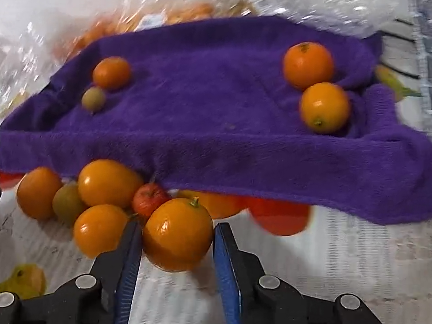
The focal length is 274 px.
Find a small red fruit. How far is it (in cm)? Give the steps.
Pixel: (151, 199)
Edges: (134, 212), (161, 187)
Span in pixels = sqrt((161 - 134)^2 + (212 - 187)^2) = 37 px
Physical span ≈ 2.1 cm
Distance = focal length * physical span / span in pixels = 274 * 2.1 / 37 = 15.6 cm
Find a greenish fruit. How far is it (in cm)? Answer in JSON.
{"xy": [68, 203], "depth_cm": 16.6}
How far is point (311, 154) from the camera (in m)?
0.123
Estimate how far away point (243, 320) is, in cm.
6.7
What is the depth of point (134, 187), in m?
0.162
